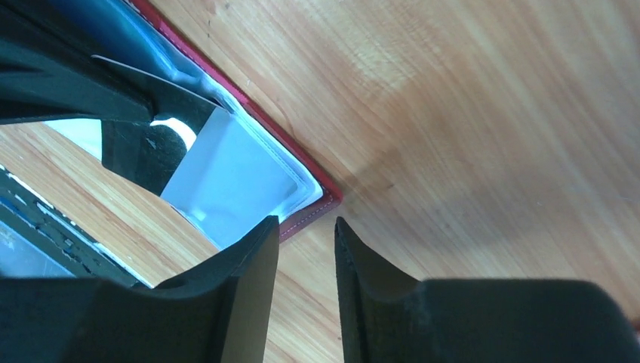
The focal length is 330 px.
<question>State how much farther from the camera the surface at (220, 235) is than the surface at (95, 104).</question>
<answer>6.2 centimeters behind.</answer>
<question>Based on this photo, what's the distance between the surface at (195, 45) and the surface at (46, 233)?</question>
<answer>Roughly 30.8 centimeters.</answer>
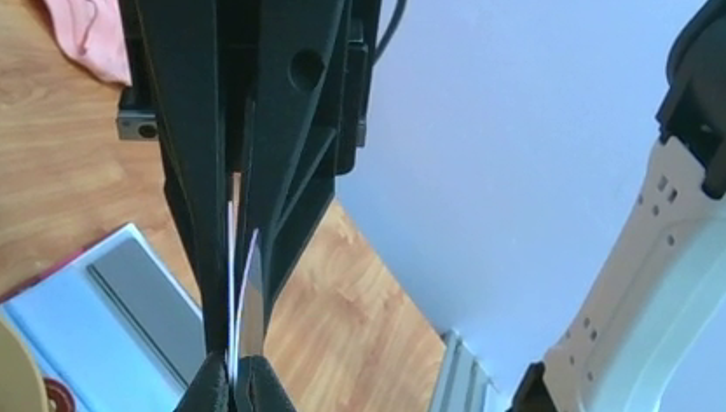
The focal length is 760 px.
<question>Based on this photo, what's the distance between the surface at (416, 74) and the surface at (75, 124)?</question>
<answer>Roughly 43.8 centimeters.</answer>
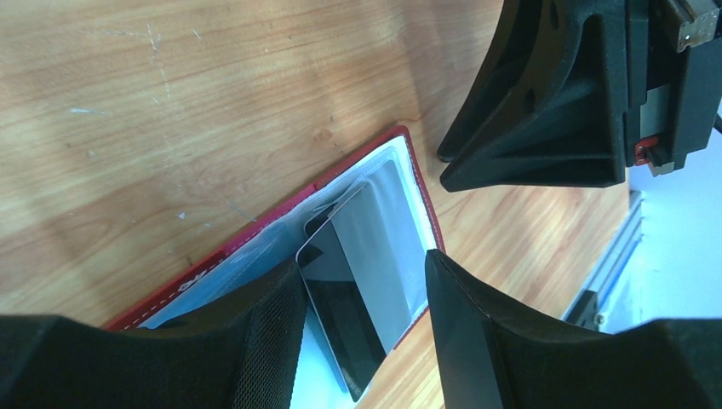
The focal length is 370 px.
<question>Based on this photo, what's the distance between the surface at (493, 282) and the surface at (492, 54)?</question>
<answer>Roughly 16.7 centimeters.</answer>
